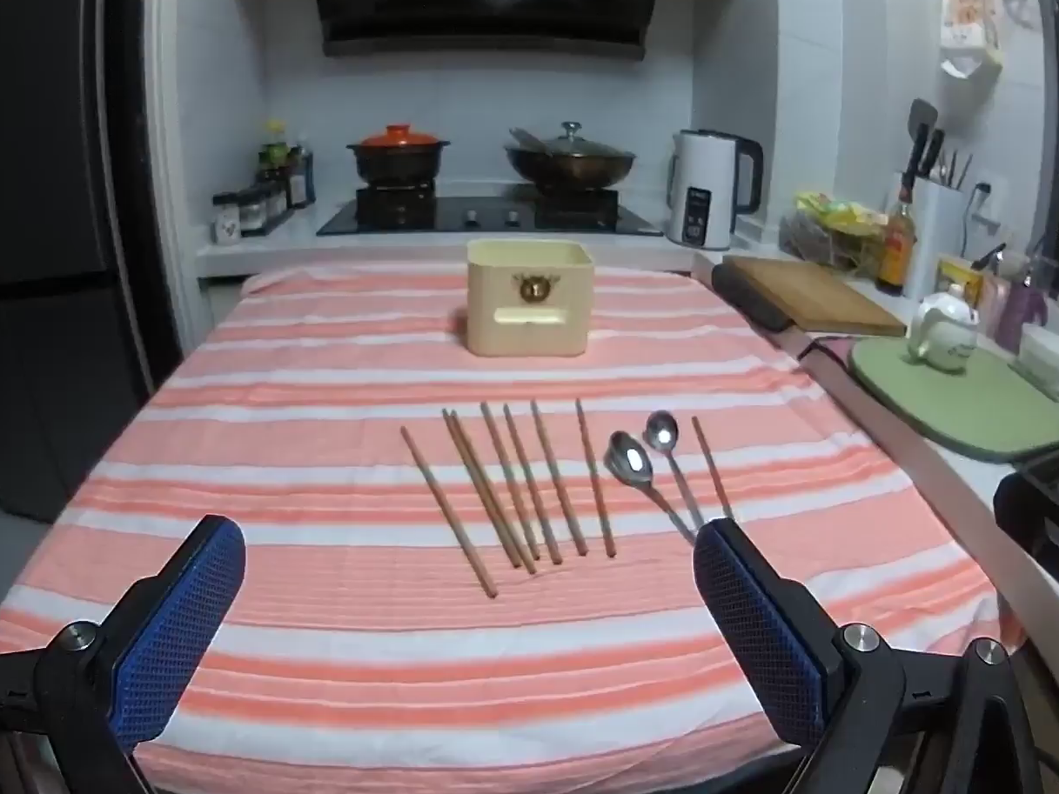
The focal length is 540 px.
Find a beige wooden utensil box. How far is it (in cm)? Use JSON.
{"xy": [526, 290], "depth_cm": 66.0}
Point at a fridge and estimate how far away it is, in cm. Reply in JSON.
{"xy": [23, 199], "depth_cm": 85.6}
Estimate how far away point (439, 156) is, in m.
1.227
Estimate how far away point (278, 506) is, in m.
0.440
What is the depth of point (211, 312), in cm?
106.1
